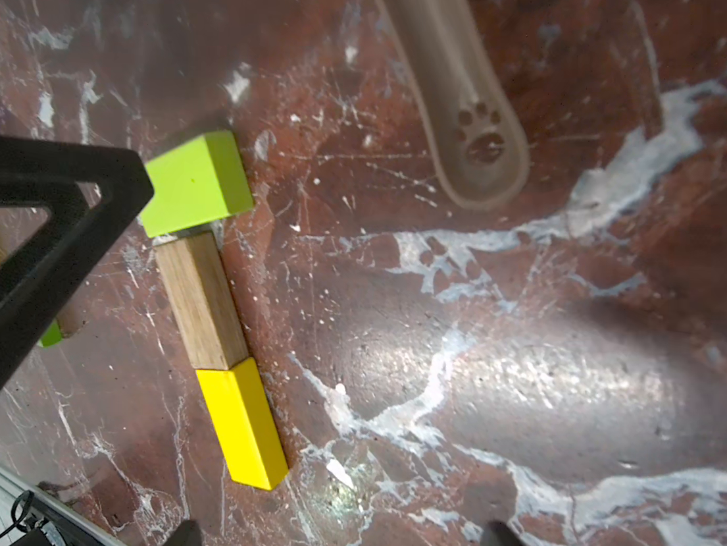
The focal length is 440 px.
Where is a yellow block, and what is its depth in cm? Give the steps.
Pixel: (232, 388)
Edge pixels: (227, 370), (263, 489)
Size in the image = sqrt((263 - 227)**2 + (489 - 370)**2) = 124 px
Physical size ~ 5.9 cm
Depth = focal length * physical size / size in the image = 440 * 5.9 / 124 = 20.9 cm
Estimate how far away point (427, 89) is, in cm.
11.2
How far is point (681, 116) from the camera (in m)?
0.101
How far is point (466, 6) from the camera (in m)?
0.100
